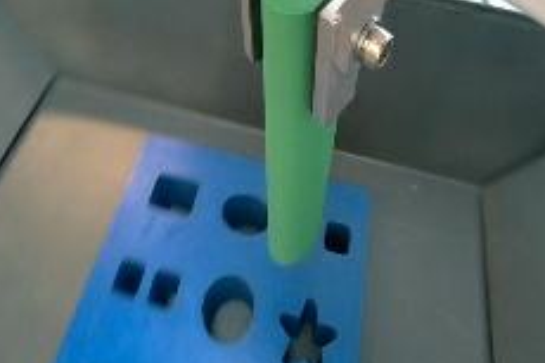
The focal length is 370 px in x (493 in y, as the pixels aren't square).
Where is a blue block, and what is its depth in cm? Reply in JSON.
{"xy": [159, 352], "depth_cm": 28.8}
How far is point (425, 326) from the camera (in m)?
0.347
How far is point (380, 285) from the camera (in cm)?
36.4
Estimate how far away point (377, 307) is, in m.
0.354
